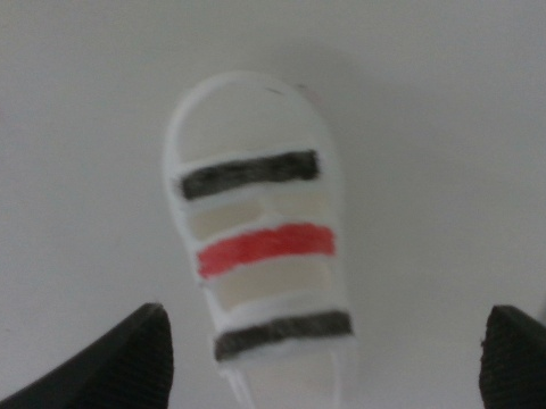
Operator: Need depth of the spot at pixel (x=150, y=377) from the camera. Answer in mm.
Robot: 103
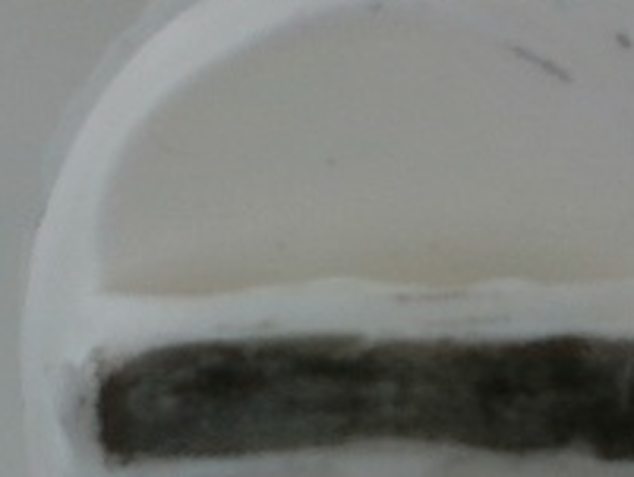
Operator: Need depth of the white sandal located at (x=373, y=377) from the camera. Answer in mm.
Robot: 97
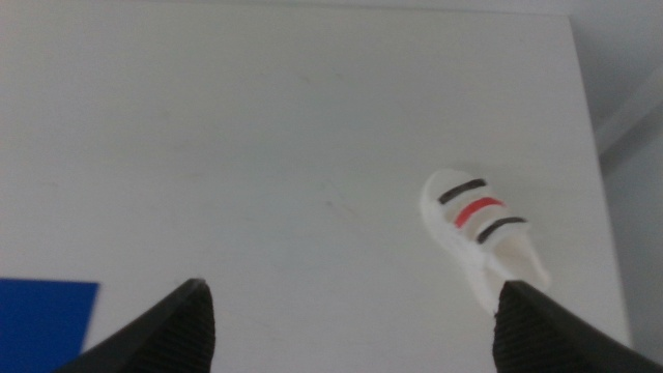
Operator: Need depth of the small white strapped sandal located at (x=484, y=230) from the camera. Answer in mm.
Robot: 332
